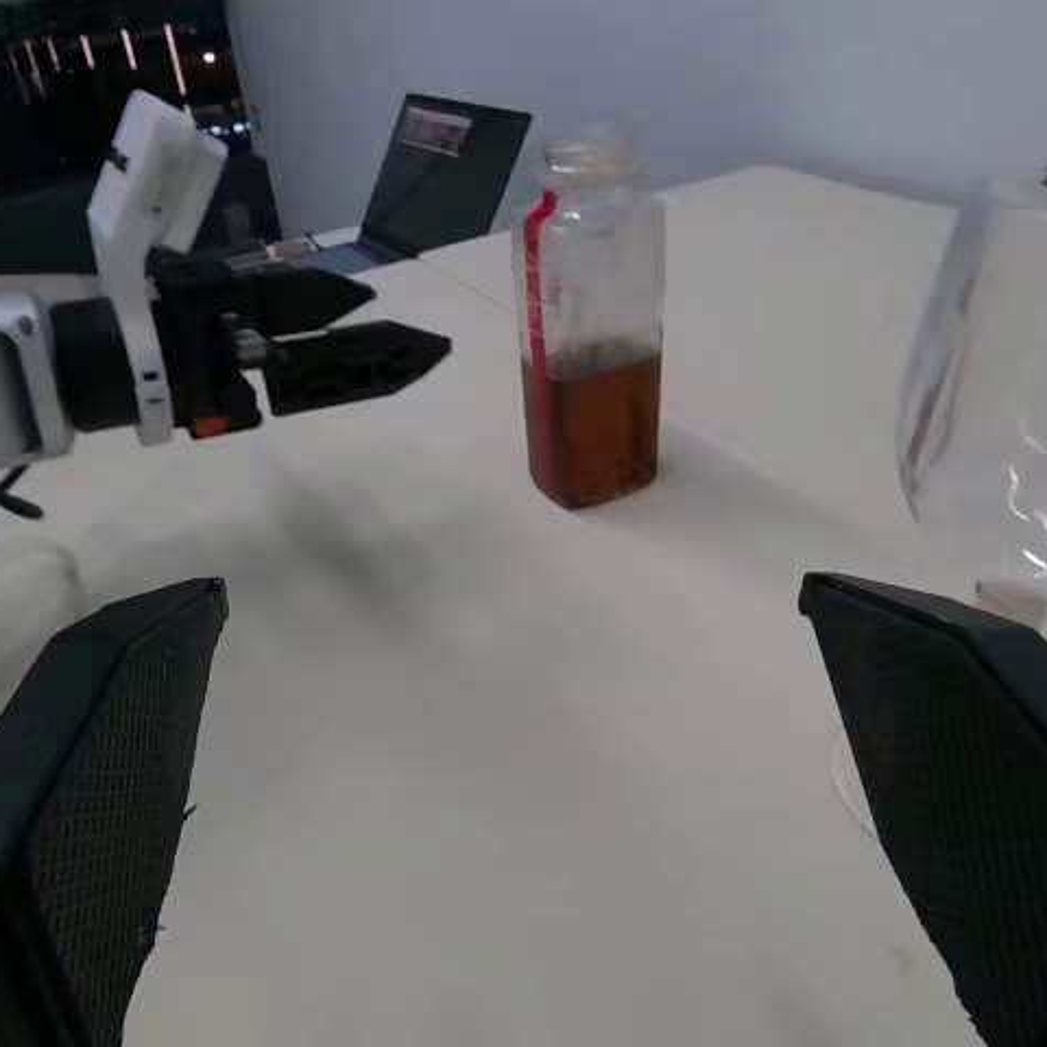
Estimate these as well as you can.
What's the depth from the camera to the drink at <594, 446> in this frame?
362 mm
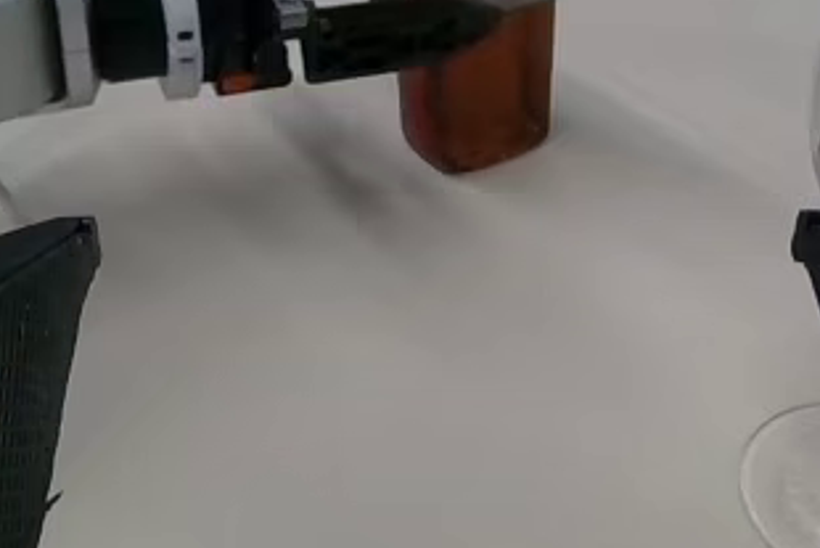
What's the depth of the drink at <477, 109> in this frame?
378 mm
